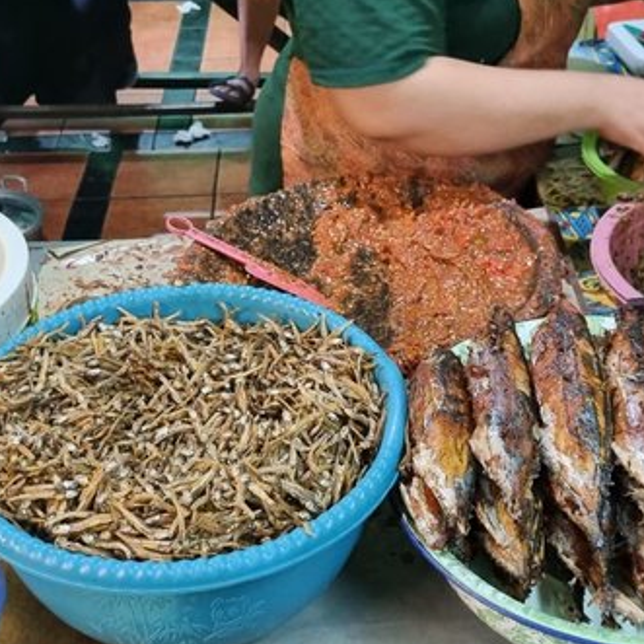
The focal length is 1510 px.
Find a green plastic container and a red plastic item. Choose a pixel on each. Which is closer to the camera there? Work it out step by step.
Green plastic container: pixel (629, 185), depth ≈ 180.0 cm
Red plastic item: pixel (248, 261), depth ≈ 155.5 cm
Comparison: 155.5 < 180.0
Closer to the camera: red plastic item
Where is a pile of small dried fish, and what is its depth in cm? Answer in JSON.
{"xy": [176, 434], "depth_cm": 132.6}
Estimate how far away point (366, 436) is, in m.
1.338
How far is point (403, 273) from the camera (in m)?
1.599
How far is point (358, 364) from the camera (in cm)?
138.8
